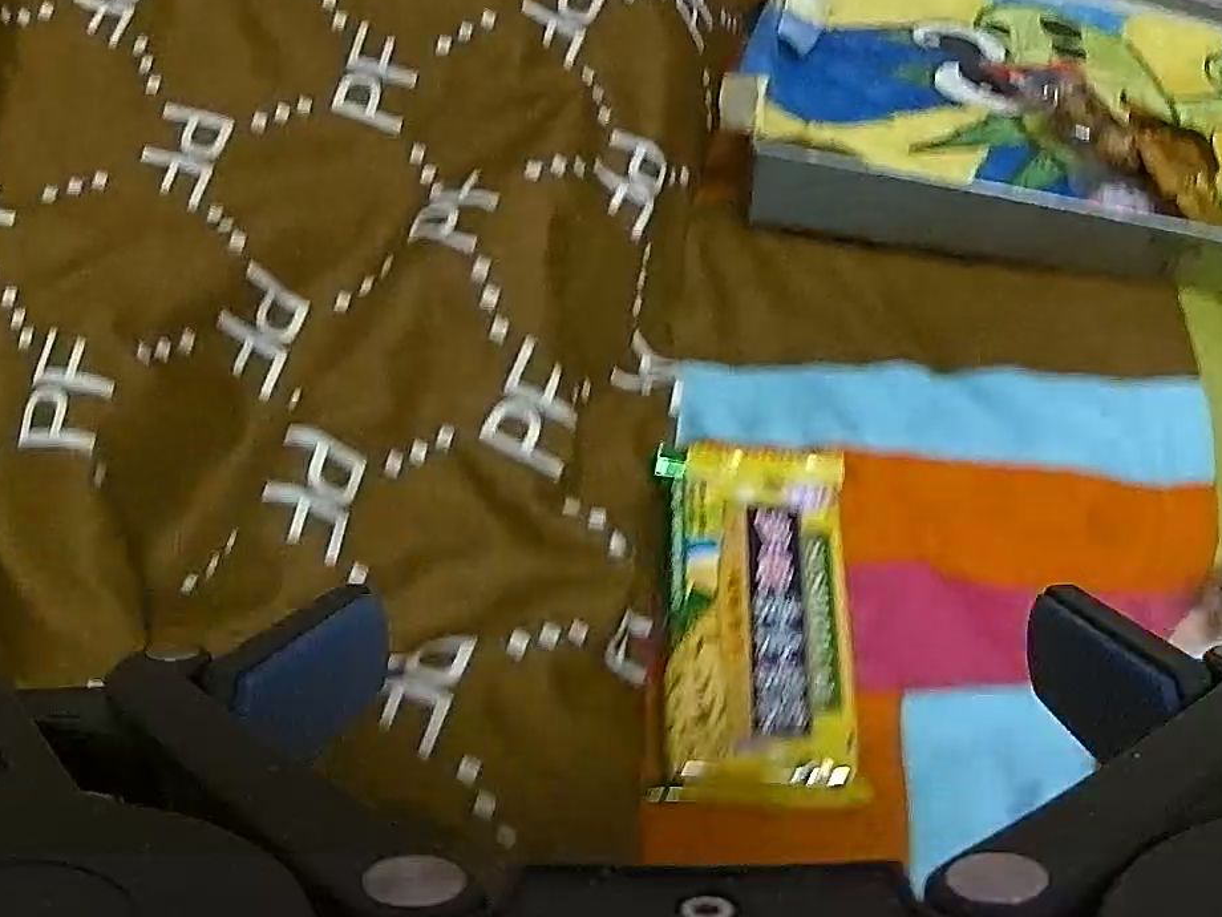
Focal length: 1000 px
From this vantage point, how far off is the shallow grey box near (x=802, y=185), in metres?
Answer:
roughly 0.364 m
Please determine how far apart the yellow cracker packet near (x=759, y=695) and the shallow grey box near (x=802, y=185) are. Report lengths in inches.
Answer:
roughly 7.5 in
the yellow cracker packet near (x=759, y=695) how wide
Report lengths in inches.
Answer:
roughly 2.0 in
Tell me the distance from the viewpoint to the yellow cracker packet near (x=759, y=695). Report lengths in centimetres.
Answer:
roughly 25.3 cm
